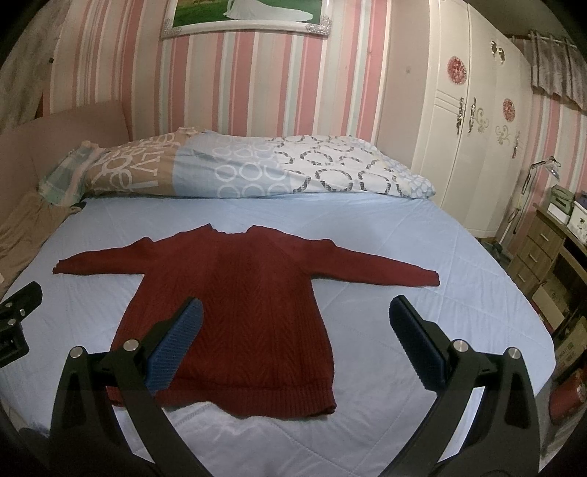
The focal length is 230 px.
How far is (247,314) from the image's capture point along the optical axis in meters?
0.425

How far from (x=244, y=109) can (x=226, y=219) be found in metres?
1.261

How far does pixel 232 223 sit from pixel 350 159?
724 millimetres

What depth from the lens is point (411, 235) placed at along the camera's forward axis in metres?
0.763

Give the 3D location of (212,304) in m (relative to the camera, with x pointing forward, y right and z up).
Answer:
(0.436, -0.168, -0.145)

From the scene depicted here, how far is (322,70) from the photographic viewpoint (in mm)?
1447

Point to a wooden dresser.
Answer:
[539,249]

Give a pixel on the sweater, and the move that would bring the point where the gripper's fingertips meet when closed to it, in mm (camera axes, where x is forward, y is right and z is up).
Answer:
(235, 294), offset (342, -128, -92)

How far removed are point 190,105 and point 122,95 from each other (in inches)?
28.82

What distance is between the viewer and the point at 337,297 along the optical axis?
50.1 centimetres

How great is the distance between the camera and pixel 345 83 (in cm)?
151.6

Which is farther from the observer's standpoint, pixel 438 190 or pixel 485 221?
pixel 485 221

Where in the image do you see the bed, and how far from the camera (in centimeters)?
(422, 234), 77.3 centimeters

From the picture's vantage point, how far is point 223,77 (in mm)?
1403

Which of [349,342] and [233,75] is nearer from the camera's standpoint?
[349,342]

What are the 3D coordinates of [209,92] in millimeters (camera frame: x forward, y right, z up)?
(1456, -671, 1133)

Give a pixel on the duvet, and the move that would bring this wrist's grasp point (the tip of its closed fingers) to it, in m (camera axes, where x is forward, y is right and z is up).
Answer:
(256, 165), offset (0.777, -0.155, 0.325)

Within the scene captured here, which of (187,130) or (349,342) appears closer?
(349,342)

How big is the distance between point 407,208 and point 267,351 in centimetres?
89.3

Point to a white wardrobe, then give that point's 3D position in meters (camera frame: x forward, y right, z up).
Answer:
[469, 128], at (1.155, 1.300, 0.786)

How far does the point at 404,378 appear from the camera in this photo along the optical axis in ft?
1.050

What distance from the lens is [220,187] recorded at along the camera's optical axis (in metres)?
0.874

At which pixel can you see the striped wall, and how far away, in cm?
[256, 80], 145.6 cm
